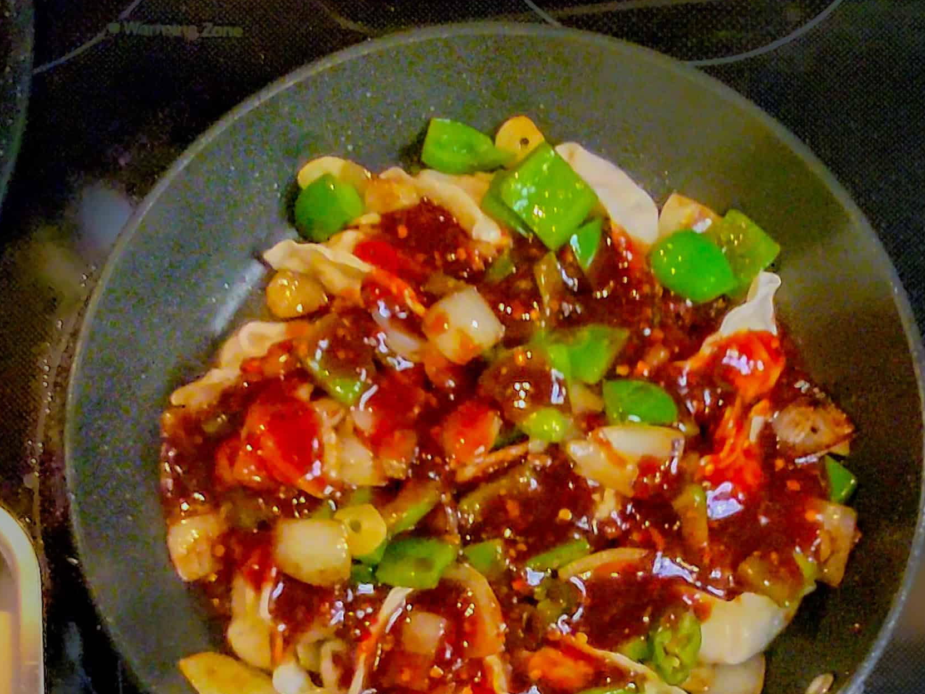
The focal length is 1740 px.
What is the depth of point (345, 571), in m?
0.612
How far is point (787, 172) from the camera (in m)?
0.613
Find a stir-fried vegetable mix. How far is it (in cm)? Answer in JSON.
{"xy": [504, 482], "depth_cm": 62.1}
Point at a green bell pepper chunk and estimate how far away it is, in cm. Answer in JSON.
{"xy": [547, 195], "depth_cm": 62.7}
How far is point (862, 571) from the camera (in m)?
0.598
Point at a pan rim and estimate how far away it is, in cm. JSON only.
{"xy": [899, 304], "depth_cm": 57.9}
